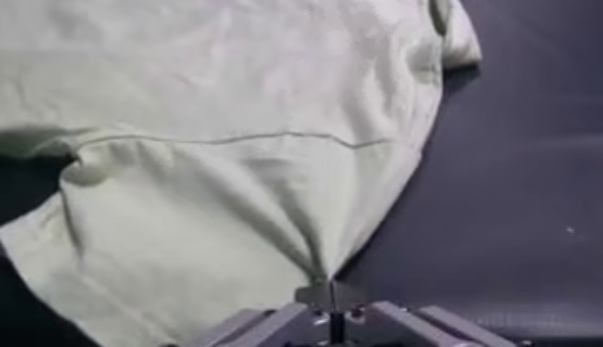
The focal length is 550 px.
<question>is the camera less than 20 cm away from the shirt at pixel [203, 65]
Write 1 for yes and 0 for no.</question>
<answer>0</answer>
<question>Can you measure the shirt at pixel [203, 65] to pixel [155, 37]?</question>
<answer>About 6.3 cm.</answer>
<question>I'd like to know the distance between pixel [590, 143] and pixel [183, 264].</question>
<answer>My estimate is 22.5 cm.</answer>
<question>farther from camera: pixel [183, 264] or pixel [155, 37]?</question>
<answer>Pixel [155, 37] is more distant.</answer>
